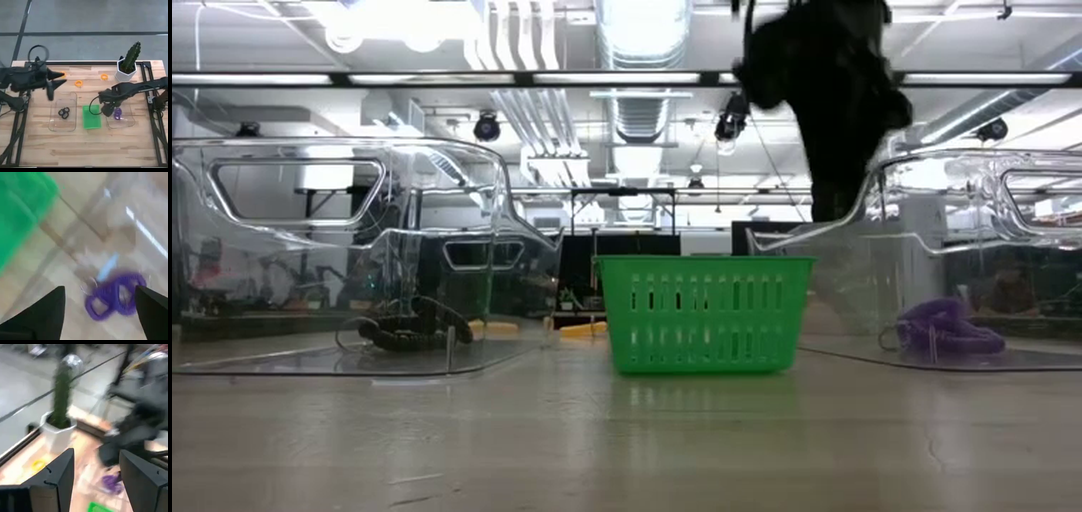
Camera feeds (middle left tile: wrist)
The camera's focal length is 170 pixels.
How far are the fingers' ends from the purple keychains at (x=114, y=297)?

Around 13.1 centimeters, I'd say.

